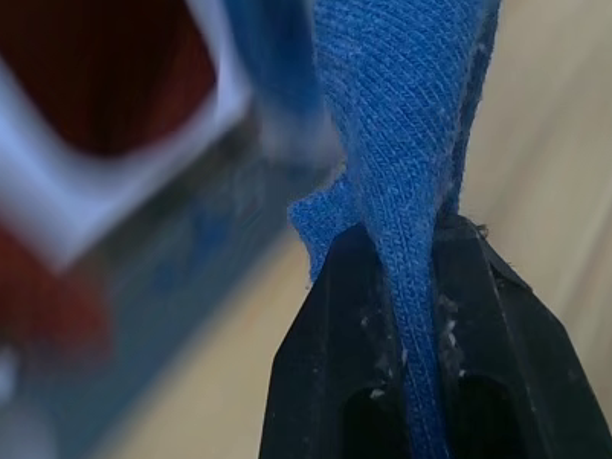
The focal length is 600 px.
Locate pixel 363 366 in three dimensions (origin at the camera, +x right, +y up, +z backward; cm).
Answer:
(0.7, -1.5, -6.6)

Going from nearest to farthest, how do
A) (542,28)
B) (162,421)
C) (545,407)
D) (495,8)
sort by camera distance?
(545,407) → (495,8) → (162,421) → (542,28)

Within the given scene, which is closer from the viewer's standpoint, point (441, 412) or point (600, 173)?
point (441, 412)

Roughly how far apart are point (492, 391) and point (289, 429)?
2.1 centimetres

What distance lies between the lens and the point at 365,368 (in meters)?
0.066

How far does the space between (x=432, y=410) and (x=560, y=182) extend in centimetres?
20.6

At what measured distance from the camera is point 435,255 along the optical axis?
77 mm

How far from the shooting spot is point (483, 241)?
80mm

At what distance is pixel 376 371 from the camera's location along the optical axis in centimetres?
6.6

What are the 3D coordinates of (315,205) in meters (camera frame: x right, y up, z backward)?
(0.002, 0.004, -0.105)

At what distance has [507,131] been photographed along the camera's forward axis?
273mm

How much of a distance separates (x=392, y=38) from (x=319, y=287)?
0.034 metres

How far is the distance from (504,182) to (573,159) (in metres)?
0.034

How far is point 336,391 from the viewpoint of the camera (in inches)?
2.53

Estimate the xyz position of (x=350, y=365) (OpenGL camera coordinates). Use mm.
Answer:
(5, -14, -67)

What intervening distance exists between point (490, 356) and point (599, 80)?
10.49 inches

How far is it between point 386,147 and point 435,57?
14mm

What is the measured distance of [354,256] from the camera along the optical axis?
0.083 meters

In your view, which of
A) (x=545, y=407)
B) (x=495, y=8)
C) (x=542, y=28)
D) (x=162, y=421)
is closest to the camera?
(x=545, y=407)

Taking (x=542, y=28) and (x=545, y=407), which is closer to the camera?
(x=545, y=407)

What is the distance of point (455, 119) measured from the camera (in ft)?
0.273

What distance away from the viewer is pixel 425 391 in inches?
2.81

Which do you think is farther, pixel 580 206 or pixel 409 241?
pixel 580 206
